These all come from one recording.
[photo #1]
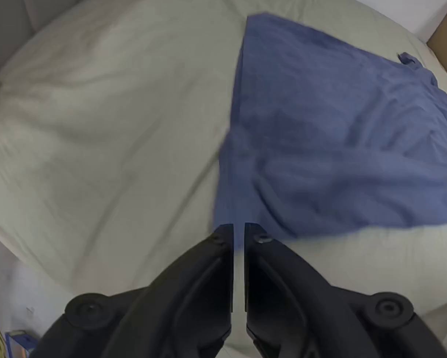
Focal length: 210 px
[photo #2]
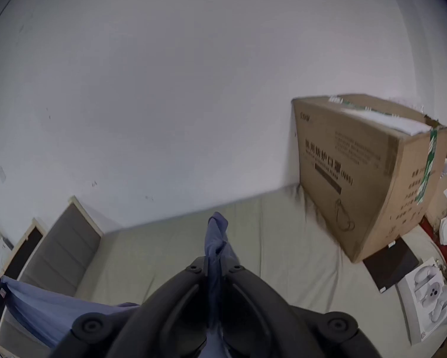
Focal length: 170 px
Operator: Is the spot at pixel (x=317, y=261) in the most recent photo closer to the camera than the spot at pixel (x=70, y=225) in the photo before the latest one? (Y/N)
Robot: N.
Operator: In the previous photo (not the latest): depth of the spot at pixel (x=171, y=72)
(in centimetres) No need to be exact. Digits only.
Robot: 24
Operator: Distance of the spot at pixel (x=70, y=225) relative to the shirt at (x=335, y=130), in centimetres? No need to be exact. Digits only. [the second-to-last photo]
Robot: 31
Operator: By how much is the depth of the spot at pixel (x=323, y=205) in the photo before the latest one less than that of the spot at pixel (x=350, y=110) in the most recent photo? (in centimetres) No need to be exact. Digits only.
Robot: 26
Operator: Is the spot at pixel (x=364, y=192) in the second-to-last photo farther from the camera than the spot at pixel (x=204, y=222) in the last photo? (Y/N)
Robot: N.
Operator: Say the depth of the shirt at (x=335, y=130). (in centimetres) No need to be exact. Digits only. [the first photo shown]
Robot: 23
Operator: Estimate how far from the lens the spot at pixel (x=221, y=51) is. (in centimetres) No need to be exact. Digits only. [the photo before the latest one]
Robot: 27
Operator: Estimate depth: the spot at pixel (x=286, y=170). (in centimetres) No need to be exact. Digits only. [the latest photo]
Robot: 95
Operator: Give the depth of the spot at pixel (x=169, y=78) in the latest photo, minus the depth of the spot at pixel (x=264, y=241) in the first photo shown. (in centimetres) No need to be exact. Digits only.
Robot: 56
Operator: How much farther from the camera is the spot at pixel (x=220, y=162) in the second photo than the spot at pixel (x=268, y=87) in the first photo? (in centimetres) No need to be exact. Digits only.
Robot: 64
